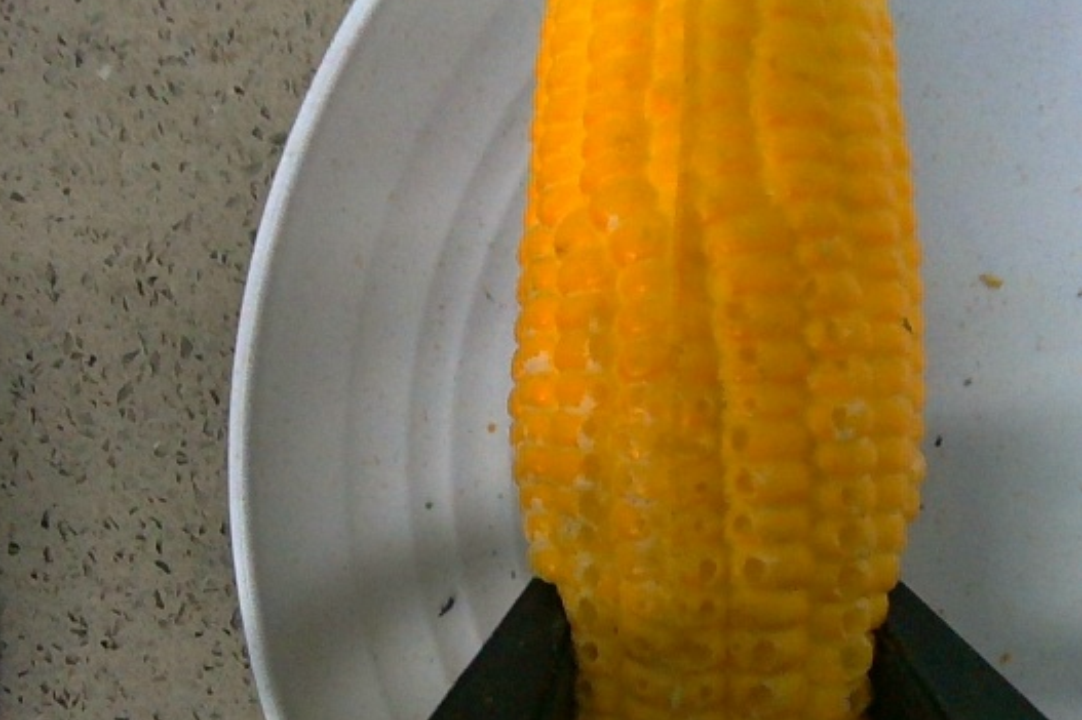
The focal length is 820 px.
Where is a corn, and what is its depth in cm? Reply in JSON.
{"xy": [715, 403], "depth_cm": 7.5}
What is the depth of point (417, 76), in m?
0.102
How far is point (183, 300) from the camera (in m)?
0.137
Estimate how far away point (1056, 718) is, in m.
0.114
